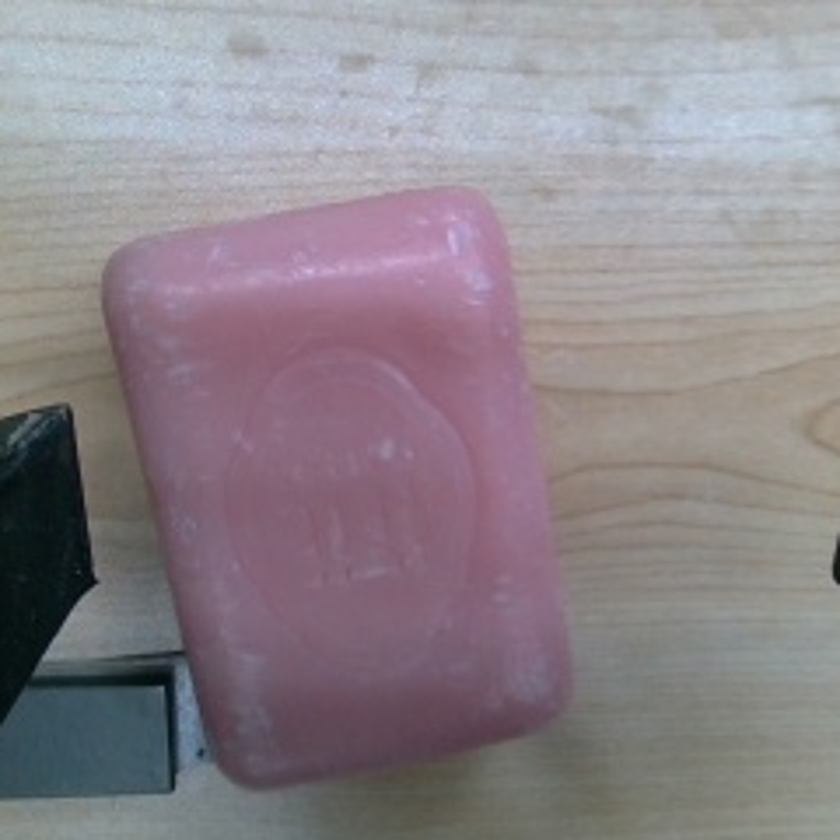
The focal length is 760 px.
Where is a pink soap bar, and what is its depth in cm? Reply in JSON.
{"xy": [341, 488], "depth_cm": 9.5}
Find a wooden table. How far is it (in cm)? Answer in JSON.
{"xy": [722, 211], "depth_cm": 12.6}
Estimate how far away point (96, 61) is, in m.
0.115
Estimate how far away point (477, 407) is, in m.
0.096
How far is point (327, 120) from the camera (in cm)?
11.9
